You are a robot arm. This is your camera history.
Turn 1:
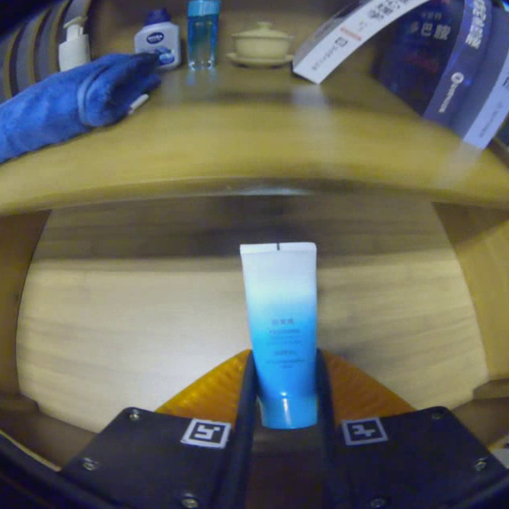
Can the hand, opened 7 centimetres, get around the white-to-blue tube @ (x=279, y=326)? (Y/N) Y
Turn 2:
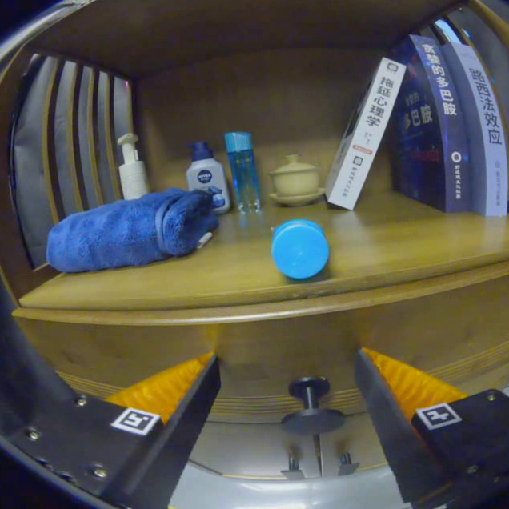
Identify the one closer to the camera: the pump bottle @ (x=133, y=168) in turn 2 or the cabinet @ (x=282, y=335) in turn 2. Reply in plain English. The cabinet is nearer the lens.
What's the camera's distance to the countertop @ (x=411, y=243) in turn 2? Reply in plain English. Maybe 17.6 centimetres.
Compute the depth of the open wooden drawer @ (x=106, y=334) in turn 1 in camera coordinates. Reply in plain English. About 17.1 centimetres.
